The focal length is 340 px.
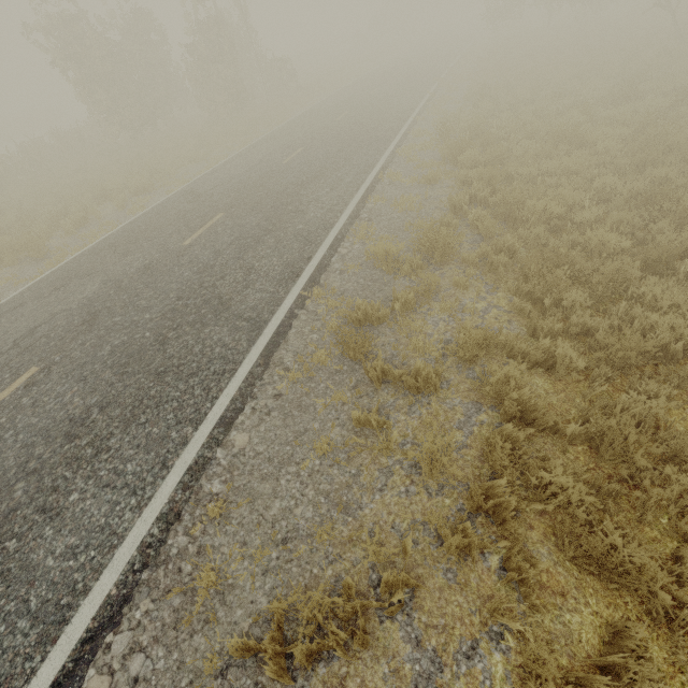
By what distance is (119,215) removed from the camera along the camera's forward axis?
470 inches

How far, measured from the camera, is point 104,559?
338 centimetres

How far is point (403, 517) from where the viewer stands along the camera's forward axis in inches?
133

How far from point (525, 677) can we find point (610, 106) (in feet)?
51.2

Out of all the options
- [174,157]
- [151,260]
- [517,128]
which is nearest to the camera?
[151,260]

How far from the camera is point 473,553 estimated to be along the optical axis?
9.78 ft

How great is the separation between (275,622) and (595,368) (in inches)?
179

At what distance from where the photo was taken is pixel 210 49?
1959 cm

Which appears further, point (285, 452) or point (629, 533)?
point (285, 452)

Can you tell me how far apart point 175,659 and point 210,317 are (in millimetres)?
4530

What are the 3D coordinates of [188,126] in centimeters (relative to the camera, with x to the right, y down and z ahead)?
(-966, -1354, 2139)

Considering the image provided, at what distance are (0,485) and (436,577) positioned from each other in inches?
199

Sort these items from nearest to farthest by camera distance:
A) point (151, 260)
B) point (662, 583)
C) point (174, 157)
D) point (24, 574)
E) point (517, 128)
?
point (662, 583) → point (24, 574) → point (151, 260) → point (517, 128) → point (174, 157)

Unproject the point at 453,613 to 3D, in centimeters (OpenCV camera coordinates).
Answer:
(89, 219, 280)

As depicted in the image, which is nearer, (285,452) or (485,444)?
(485,444)

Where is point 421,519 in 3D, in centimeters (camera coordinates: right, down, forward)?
(75, 170, 333)

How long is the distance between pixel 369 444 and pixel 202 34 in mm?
26517

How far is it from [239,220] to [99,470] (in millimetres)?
6796

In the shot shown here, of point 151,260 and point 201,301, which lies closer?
point 201,301

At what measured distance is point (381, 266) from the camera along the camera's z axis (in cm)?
649

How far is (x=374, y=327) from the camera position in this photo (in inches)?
216

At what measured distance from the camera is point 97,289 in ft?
24.4

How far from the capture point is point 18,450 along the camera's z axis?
175 inches
